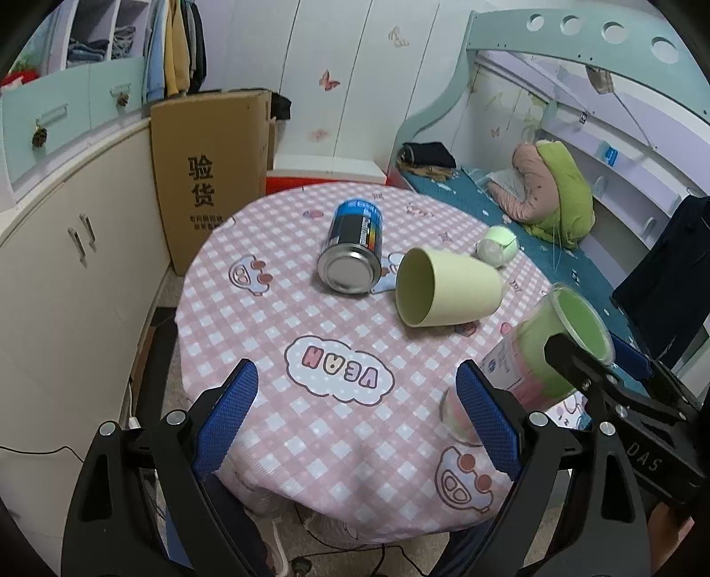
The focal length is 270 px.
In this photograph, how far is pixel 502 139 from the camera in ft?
5.339

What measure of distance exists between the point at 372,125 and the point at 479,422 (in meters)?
1.787

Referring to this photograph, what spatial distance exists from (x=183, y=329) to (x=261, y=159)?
955 mm

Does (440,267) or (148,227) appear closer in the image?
(440,267)

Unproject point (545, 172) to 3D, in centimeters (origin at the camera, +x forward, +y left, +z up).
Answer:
(118.8, -109.2, 66.9)

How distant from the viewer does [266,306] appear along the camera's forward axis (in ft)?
0.881

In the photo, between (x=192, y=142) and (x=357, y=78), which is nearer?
(x=192, y=142)

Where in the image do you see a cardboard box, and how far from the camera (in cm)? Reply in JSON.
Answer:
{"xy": [208, 173], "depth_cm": 87.3}

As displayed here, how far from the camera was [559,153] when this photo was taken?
1159mm

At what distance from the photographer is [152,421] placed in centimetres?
68.0

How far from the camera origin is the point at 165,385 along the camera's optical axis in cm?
79.0

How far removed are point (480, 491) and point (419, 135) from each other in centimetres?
187.0

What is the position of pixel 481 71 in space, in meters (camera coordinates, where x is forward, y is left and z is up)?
(1.245, -0.839, 1.446)

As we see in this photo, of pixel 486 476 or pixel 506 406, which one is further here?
pixel 486 476

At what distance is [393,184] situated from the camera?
1673 mm

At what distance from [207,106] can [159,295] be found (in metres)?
0.855

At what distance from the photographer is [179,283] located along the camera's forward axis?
1.149 m

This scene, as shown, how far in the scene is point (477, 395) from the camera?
90 millimetres

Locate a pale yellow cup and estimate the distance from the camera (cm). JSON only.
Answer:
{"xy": [448, 289], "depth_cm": 23.8}
